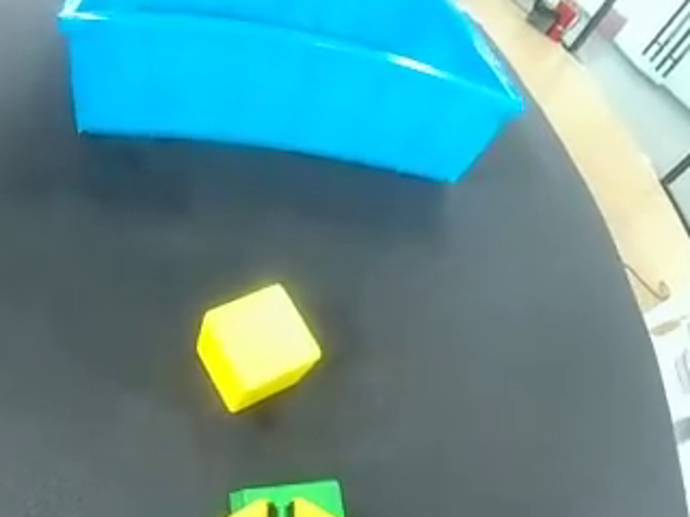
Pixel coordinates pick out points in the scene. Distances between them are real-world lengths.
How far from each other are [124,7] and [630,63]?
3.740 meters

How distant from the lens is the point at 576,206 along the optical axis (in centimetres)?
30.9

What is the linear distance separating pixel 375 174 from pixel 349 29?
0.544 feet

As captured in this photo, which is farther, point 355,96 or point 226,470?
point 355,96

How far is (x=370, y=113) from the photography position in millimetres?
220

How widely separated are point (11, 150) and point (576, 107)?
2.751 m

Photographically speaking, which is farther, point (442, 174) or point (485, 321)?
point (442, 174)

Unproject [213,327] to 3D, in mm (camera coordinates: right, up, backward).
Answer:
(-42, -21, -140)

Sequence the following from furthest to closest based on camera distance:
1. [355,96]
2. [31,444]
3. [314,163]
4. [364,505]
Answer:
[314,163] → [355,96] → [364,505] → [31,444]

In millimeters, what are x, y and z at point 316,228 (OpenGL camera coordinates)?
(-13, 14, -210)

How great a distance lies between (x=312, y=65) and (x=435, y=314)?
0.125 metres

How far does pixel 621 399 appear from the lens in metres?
0.225

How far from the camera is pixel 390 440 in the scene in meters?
0.166

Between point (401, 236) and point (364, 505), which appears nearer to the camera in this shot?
point (364, 505)

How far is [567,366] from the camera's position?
0.221 meters

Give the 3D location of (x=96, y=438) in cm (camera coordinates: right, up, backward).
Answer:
(-8.4, -5.8, -12.9)

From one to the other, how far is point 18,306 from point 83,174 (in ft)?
0.232

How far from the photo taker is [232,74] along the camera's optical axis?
0.189m

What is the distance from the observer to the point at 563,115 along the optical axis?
2.148 metres

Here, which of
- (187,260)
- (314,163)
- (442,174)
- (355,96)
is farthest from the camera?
(442,174)

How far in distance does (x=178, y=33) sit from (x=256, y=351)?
0.133m

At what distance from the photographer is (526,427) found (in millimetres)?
191

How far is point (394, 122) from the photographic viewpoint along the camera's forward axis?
225 millimetres
